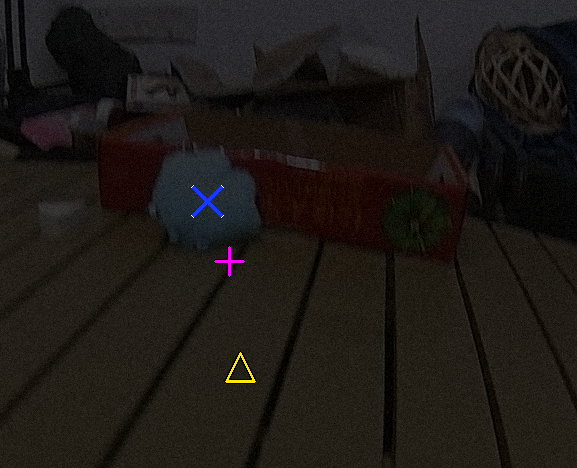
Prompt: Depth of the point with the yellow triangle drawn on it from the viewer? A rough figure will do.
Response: about 31 cm

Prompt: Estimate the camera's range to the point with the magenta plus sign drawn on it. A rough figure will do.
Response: about 45 cm

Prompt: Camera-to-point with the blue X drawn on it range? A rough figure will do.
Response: about 46 cm

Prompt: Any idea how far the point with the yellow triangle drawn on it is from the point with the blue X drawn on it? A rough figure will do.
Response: about 19 cm

